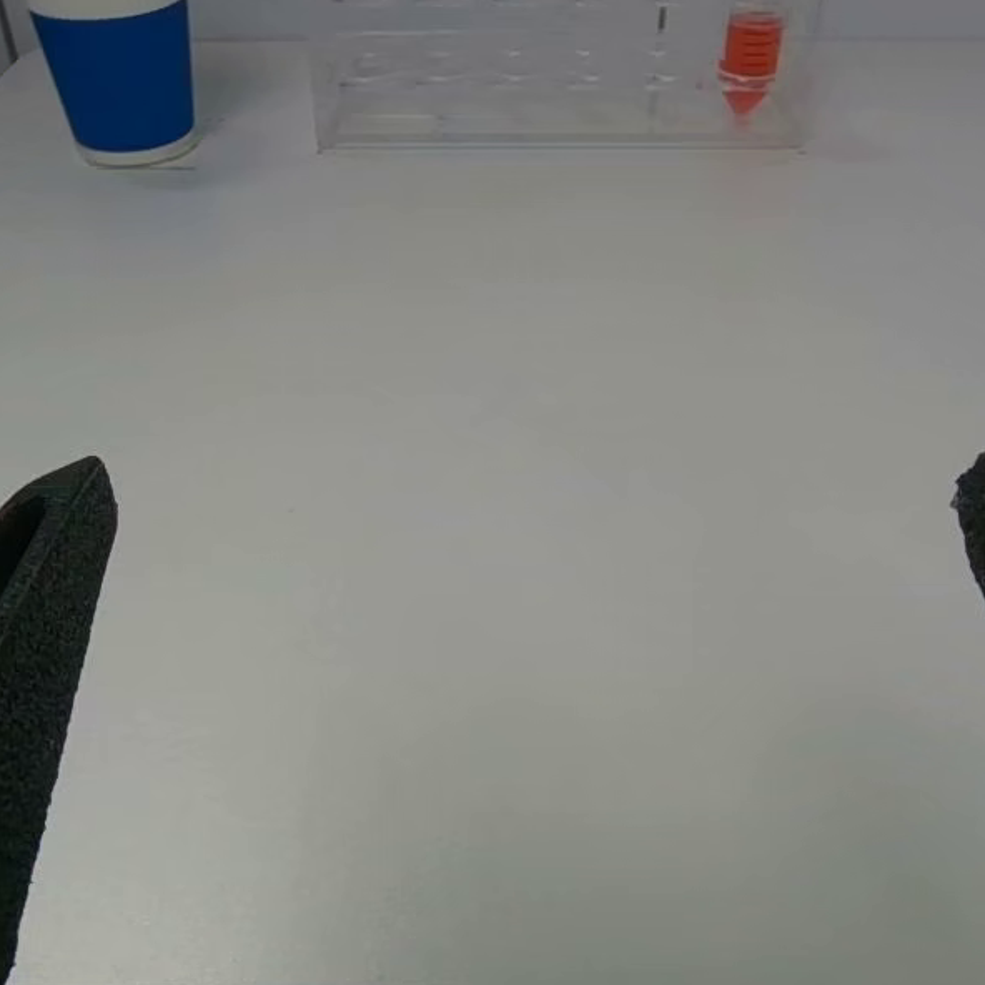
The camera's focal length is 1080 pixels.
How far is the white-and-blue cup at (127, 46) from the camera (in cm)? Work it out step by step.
True size ~ 6.5 cm
Opposite edges: (43, 51), (190, 43)
Apparent size = sqrt((190 - 43)**2 + (51 - 43)**2) = 147 px
Depth = focal length * true size / apparent size = 1080 * 6.5 / 147 = 47.8 cm
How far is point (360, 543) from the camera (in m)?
0.308
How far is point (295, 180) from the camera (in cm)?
50.5
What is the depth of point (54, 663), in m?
0.103
